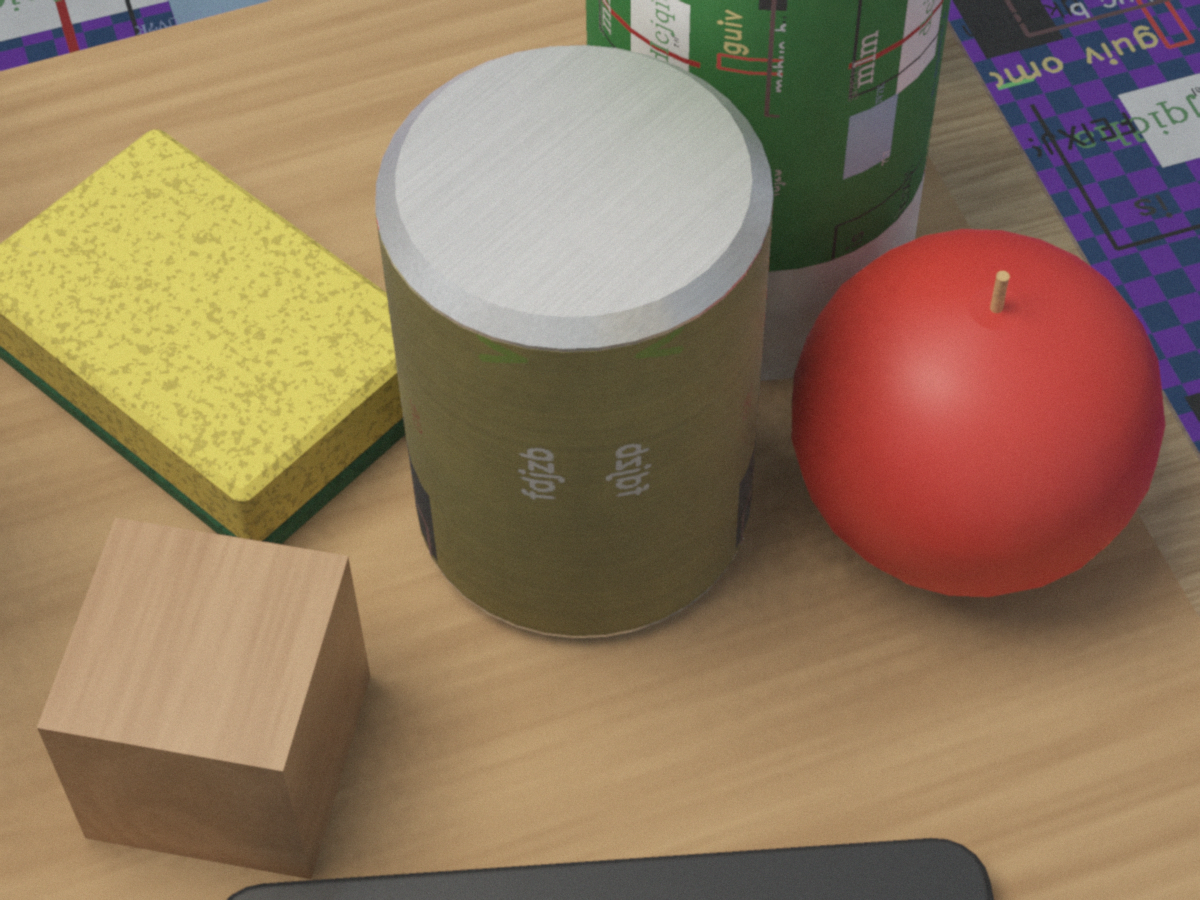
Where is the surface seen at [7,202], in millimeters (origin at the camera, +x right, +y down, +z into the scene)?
(-145, -60, 586)

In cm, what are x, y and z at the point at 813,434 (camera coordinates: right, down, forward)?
(4.3, -0.3, 48.8)

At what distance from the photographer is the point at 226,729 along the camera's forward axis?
0.449 meters

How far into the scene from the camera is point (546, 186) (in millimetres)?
442

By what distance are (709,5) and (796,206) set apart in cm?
6.0

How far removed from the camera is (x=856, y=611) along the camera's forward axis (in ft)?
1.698

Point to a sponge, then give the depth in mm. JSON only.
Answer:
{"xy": [203, 340], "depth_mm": 527}

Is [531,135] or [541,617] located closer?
[531,135]

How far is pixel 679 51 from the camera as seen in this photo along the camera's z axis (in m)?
0.471

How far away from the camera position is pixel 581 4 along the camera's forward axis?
24.48 inches

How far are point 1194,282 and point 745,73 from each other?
98.5 centimetres

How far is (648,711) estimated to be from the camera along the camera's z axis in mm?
504

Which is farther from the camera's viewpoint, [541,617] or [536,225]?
[541,617]

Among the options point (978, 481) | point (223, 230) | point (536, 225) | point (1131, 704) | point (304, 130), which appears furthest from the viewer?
point (304, 130)

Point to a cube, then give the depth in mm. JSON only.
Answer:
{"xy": [209, 697], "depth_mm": 453}

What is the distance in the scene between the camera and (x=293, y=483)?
1.695 ft

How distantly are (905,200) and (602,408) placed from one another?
117 millimetres

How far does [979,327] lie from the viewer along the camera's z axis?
47.1 centimetres

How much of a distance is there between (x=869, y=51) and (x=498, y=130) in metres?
0.077
